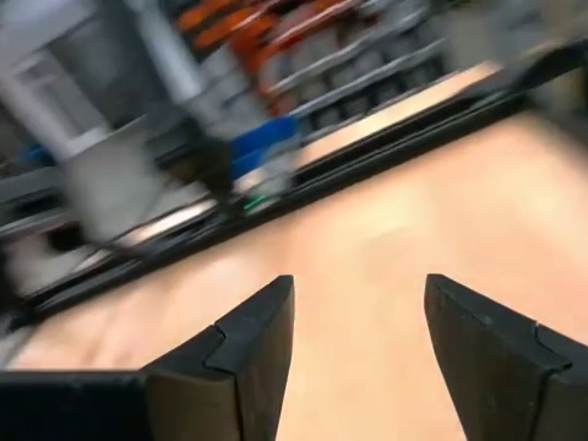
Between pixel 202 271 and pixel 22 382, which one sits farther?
pixel 202 271

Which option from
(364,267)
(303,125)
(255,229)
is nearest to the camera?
(364,267)

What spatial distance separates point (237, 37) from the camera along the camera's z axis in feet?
6.999

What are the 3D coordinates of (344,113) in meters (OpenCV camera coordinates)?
(0.273, -0.570, 2.102)

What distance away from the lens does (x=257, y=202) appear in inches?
20.24

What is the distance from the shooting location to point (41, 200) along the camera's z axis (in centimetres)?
22.1

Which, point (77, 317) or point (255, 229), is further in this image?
point (77, 317)

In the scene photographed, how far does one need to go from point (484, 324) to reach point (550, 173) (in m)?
0.319

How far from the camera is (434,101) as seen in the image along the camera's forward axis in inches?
20.55

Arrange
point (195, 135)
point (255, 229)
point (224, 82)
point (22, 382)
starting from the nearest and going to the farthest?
point (22, 382), point (195, 135), point (255, 229), point (224, 82)

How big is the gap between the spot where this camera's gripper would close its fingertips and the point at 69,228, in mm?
197

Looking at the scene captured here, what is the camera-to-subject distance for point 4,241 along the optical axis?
0.222m

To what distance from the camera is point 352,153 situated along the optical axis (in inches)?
19.75

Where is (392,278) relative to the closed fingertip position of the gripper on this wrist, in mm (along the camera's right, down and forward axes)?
(64, 29, 216)

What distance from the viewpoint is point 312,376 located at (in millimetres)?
290

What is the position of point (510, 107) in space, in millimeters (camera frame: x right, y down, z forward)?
(235, -123, 415)

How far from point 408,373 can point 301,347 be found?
9.4 centimetres

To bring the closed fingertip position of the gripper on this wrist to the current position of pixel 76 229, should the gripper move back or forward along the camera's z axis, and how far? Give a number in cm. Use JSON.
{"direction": "forward", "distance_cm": 13.3}

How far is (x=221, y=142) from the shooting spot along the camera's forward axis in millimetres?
492

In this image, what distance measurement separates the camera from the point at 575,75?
0.392 metres

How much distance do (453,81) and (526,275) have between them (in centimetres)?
37.8

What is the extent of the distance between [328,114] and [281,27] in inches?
19.03

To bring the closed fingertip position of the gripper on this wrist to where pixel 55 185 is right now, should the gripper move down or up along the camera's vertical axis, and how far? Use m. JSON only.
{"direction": "up", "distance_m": 0.038}

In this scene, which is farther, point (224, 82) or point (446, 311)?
point (224, 82)

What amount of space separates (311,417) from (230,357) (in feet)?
0.757

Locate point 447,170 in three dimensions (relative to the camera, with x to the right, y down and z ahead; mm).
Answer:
(160, -52, 402)

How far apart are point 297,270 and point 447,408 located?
8.10 inches
